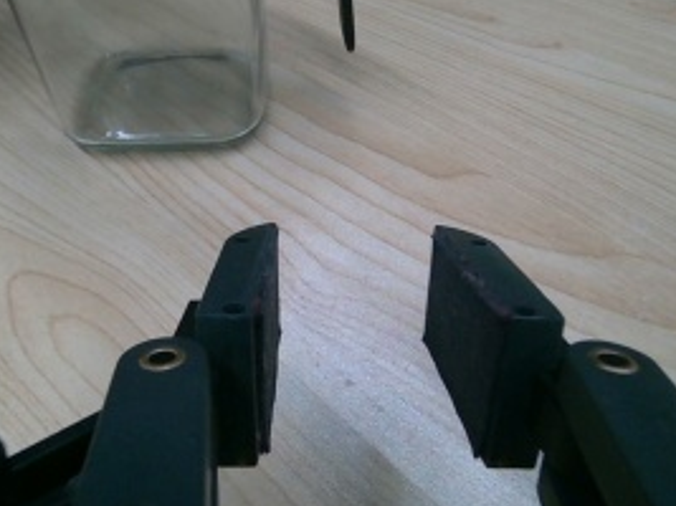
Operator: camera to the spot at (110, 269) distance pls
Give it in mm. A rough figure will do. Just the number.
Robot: 156
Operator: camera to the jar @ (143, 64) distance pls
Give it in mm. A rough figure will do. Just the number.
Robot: 164
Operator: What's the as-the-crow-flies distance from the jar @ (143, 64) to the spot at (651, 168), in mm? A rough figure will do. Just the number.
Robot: 172
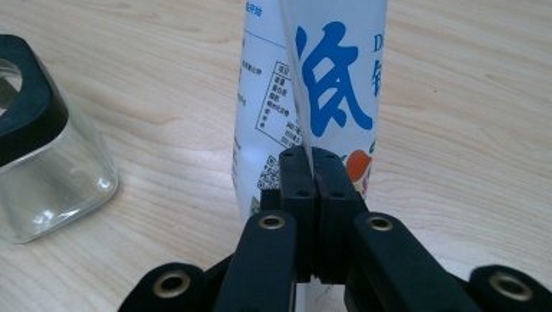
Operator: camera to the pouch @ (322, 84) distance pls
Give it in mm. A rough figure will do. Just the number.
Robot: 105
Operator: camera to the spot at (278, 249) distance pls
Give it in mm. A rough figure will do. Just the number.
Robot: 64
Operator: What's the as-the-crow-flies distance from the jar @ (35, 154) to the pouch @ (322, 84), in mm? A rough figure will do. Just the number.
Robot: 134
